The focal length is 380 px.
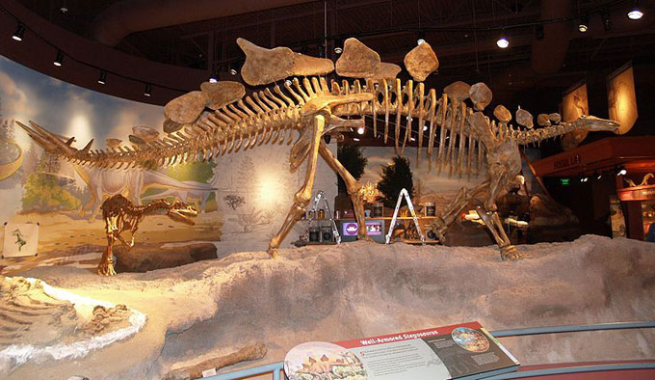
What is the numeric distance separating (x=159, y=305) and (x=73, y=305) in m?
0.51

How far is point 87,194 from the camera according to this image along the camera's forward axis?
647 centimetres

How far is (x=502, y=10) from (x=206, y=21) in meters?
6.52

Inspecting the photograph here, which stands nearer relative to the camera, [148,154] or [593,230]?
[148,154]

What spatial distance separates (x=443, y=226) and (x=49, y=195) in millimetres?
5835

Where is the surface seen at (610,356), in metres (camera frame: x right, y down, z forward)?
(2.15, 1.26, 2.92)

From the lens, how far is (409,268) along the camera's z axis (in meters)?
3.41

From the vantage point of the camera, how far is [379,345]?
1.77m

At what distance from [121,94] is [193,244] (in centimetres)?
303

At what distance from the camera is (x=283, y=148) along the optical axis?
8234 millimetres

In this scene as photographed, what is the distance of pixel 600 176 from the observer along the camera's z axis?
9.05 metres

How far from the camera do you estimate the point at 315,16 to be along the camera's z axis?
27.1 ft

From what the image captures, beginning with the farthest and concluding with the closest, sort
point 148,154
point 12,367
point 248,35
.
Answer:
point 248,35, point 148,154, point 12,367

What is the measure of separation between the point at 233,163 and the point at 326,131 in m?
4.05

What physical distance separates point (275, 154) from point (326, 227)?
6.49 feet

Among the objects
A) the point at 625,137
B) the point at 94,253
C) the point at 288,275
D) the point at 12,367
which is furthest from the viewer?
the point at 625,137

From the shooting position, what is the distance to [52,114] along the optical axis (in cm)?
596

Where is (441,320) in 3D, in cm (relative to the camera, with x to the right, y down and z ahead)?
(90, 103, 303)

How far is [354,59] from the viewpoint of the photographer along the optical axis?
4.05 metres

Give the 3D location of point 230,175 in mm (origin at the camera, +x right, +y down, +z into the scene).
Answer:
(-2007, -309, 7957)

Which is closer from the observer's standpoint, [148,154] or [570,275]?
[570,275]

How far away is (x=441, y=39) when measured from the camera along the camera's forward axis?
9.15 metres

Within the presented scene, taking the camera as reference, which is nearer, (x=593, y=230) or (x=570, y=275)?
(x=570, y=275)
